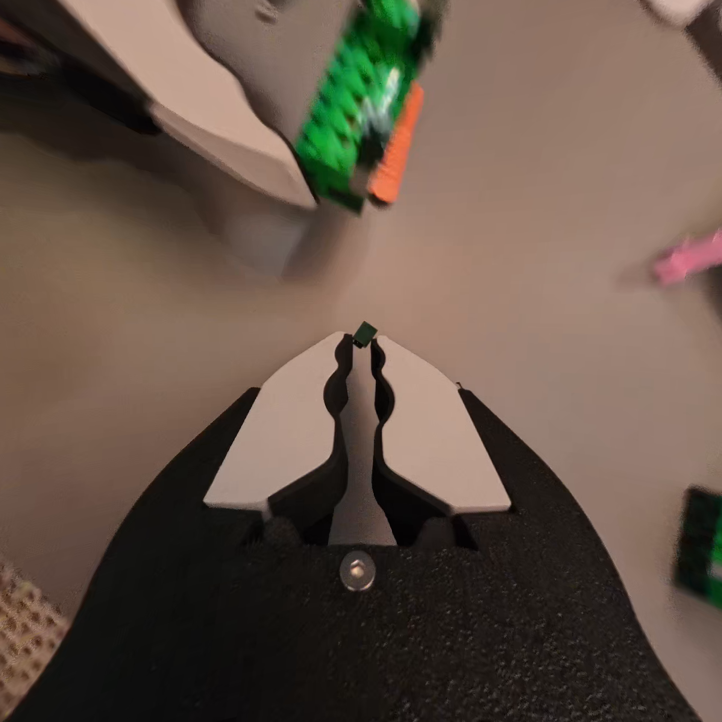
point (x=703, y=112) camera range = 249 millimetres.
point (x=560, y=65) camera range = 219 millimetres.
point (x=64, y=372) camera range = 140 millimetres.
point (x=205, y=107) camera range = 94 millimetres.
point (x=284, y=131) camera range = 171 millimetres.
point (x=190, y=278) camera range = 155 millimetres.
